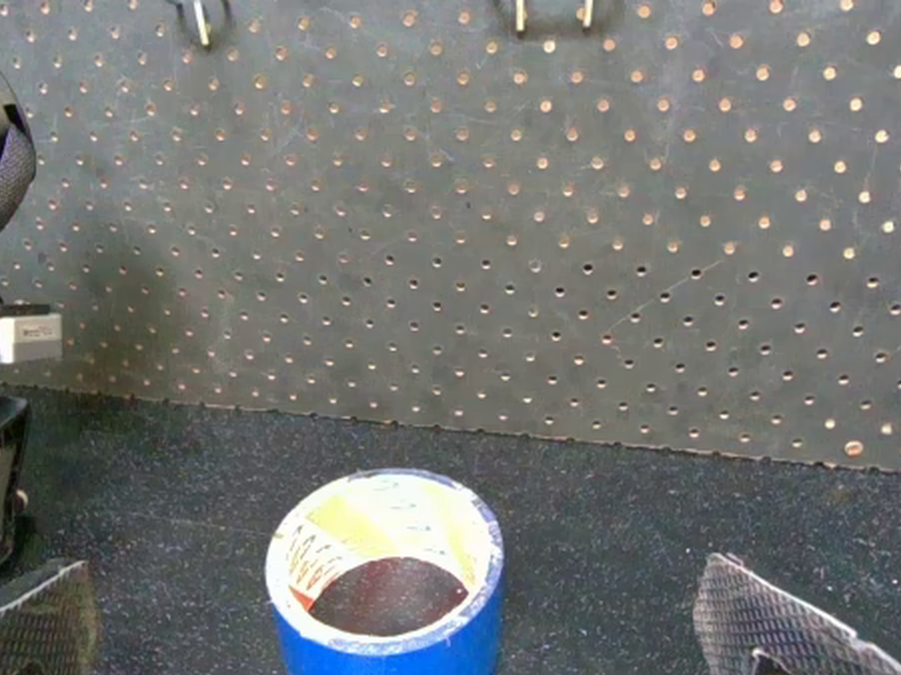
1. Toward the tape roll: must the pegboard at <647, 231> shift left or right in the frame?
left
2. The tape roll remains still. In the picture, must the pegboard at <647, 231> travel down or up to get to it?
down
